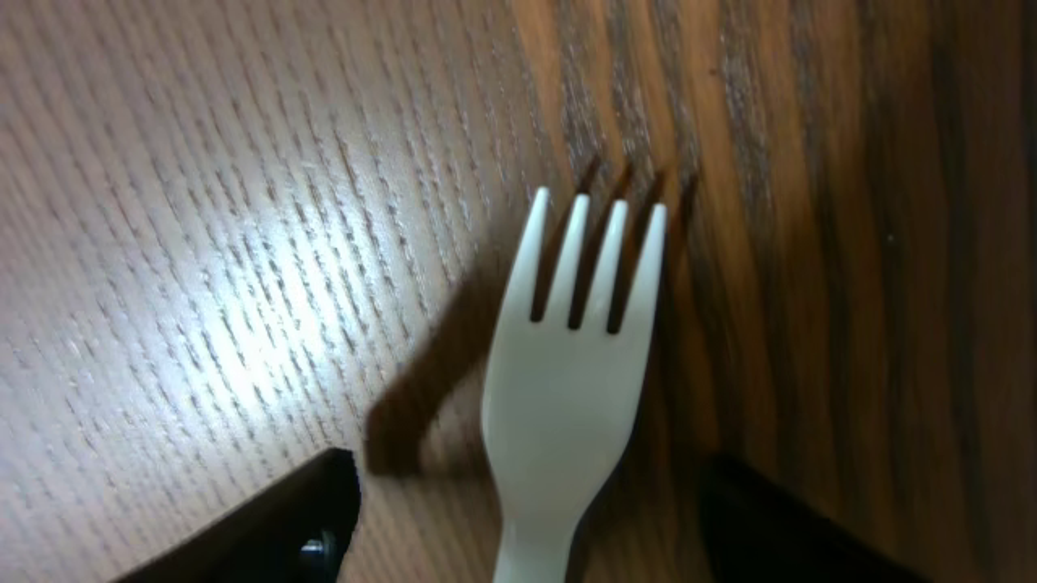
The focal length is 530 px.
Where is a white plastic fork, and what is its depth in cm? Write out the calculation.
Location: (563, 373)
Opposite edges: (487, 377), (637, 404)
Size in pixels = sqrt((637 - 487)**2 + (404 - 377)**2) = 152 px
Actual size ~ 2.6 cm
Depth = focal length * actual size / size in pixels = 530 * 2.6 / 152 = 9.1 cm
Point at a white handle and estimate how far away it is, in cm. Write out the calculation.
Location: (535, 549)
Opposite edges: (500, 552), (568, 558)
Size in pixels = sqrt((568 - 500)**2 + (558 - 552)**2) = 68 px
Actual size ~ 1.3 cm
Depth = focal length * actual size / size in pixels = 530 * 1.3 / 68 = 10.1 cm
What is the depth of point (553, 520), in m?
0.10
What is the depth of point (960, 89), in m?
0.07
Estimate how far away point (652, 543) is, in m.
0.10
